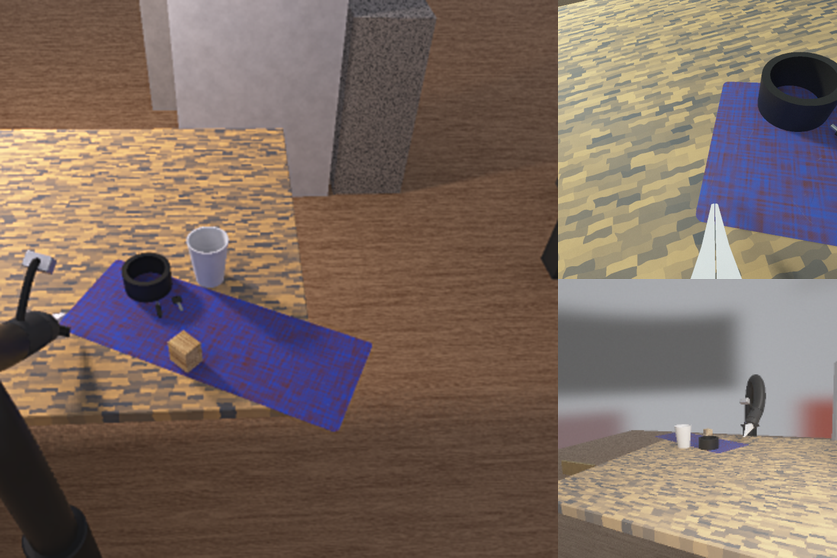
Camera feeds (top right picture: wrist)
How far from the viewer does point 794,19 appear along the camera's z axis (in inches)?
13.86

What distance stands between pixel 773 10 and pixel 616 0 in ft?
1.52

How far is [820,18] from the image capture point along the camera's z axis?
0.34 metres

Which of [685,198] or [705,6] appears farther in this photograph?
[705,6]

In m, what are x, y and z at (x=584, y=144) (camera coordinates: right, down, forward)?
(-0.158, 0.007, 0.265)

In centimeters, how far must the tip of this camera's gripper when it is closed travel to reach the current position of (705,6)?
49.3

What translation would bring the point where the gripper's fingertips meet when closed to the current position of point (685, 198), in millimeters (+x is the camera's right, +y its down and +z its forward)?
(-28, 8, 44)

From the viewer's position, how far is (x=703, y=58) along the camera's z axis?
0.33 m

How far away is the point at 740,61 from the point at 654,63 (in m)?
0.16

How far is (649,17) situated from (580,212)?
45.8cm

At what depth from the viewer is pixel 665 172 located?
21.8cm

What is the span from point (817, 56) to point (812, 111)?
8.8cm

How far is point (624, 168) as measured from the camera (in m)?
0.23

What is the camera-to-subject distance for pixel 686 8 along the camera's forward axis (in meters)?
0.46

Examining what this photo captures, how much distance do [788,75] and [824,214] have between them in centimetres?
18.4

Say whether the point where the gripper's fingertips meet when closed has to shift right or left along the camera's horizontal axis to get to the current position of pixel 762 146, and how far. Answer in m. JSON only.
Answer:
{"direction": "right", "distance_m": 0.066}

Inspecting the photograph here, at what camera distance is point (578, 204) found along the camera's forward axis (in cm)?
21.7

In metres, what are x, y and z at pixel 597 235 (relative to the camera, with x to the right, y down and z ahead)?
(-0.102, 0.100, 0.194)

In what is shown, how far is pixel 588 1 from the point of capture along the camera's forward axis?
580mm

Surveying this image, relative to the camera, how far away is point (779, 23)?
0.35m

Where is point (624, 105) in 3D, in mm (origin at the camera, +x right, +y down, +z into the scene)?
(-115, -53, 294)

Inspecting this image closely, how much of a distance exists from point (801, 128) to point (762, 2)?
0.38m
